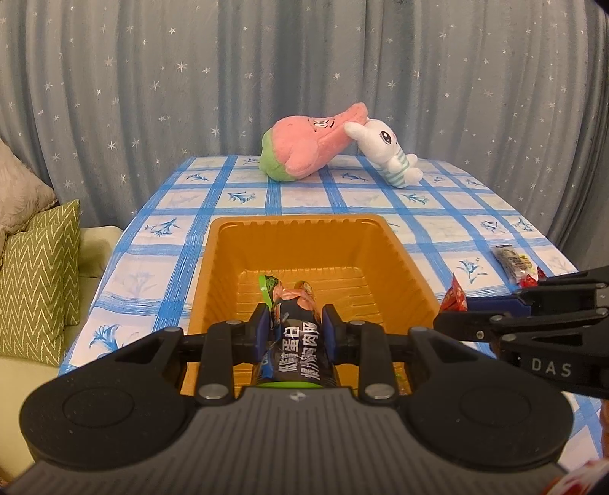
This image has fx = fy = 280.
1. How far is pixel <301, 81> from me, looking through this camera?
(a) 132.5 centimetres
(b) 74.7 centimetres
(b) 74.7 centimetres
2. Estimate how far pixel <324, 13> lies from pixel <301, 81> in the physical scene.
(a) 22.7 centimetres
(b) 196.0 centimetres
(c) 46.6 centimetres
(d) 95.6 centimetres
(a) 22.7 centimetres
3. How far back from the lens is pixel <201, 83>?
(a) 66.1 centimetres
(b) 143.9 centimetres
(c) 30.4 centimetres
(a) 66.1 centimetres
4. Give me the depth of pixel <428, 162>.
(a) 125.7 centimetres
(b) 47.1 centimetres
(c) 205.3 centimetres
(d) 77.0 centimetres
(d) 77.0 centimetres
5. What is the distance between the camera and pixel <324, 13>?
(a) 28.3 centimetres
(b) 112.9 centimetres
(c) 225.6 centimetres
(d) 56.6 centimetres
(d) 56.6 centimetres
